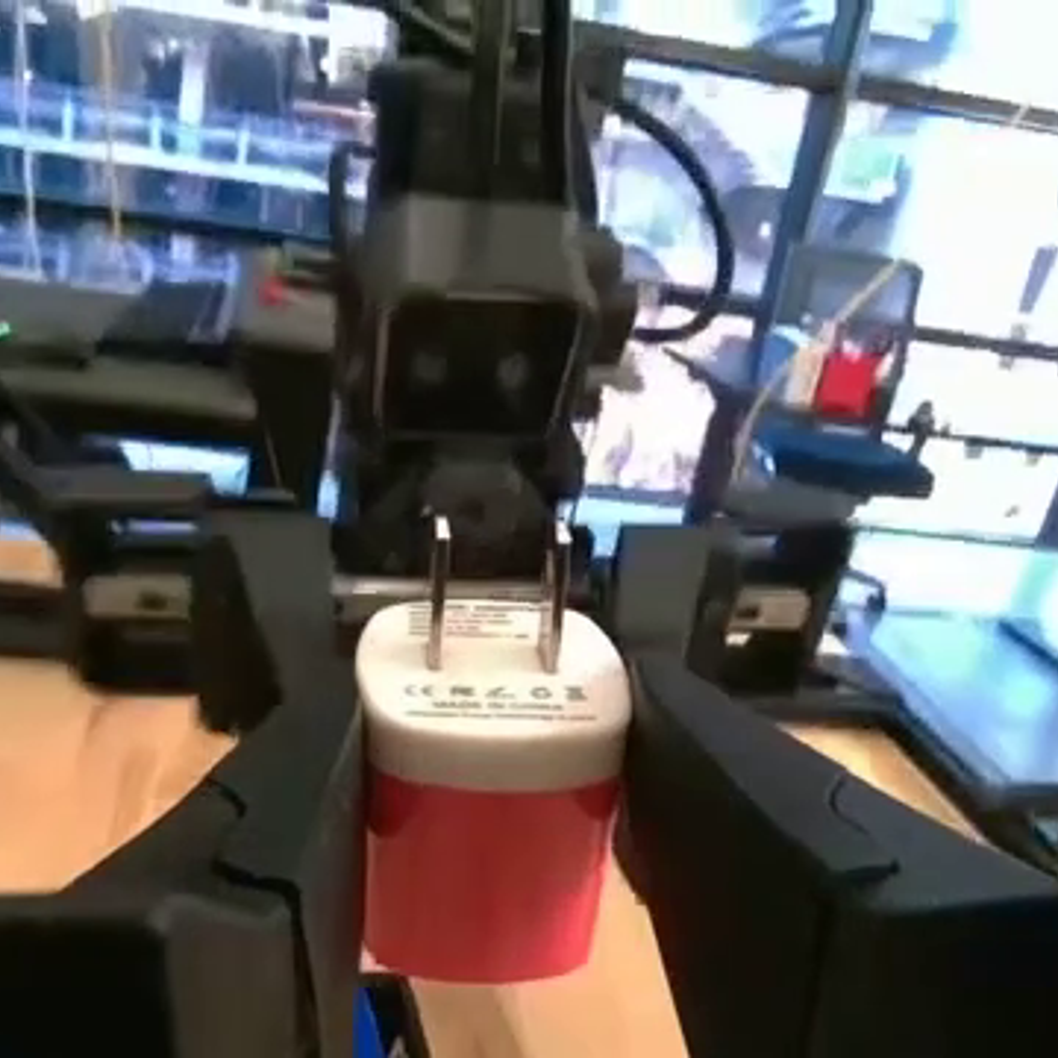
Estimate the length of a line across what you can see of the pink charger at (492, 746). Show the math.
Physical size ~ 4.1 cm
Endpoints: (492, 601), (492, 983)
Apparent size = 983 - 601 = 382 px
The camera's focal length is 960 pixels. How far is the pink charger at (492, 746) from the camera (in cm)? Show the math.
Depth = focal length * physical size / apparent size = 960 * 4.1 / 382 = 10.3 cm
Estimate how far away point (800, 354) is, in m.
2.227
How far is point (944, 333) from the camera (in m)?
3.612
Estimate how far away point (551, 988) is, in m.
0.408
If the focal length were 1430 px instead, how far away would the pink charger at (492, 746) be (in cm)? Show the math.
Depth = focal length * physical size / apparent size = 1430 * 4.1 / 382 = 15.3 cm
